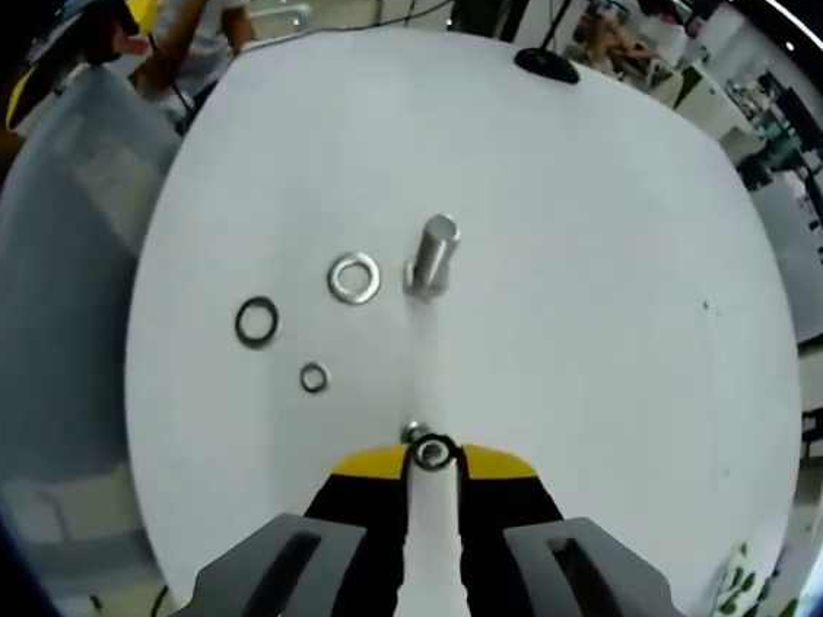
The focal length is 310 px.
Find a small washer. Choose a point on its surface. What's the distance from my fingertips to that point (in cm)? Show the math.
Where the fingertips would meet: at (433, 452), depth ~ 12.5 cm
Small washer: at (348, 296), depth ~ 19.9 cm
Forward = object depth - fingertip depth = 19.9 - 12.5 = 7.4 cm
Right of the fingertips ~ -5.4 cm
Down from the fingertips ~ -7.1 cm
Distance = sqrt(forward**2 + right**2 + down**2) = sqrt(7.4**2 + (-5.4)**2 + (-7.1)**2) = 11.6 cm
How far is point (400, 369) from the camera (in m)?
0.19
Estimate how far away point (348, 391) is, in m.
0.18
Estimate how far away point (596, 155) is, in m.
0.29
